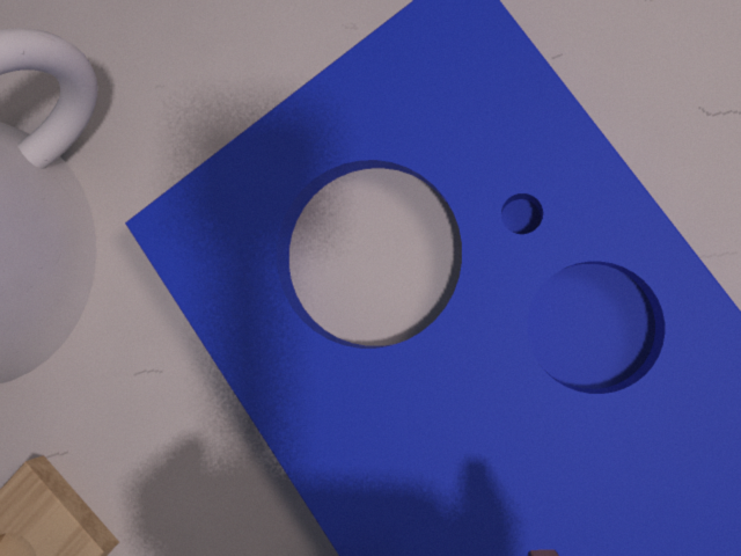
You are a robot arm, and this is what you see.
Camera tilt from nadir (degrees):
10
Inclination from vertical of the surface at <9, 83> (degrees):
90
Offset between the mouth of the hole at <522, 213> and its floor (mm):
11
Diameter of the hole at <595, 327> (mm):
35
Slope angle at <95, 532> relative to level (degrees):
89
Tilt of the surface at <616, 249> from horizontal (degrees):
0
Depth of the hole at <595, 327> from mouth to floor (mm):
11
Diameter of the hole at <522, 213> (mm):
11
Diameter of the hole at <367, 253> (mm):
54
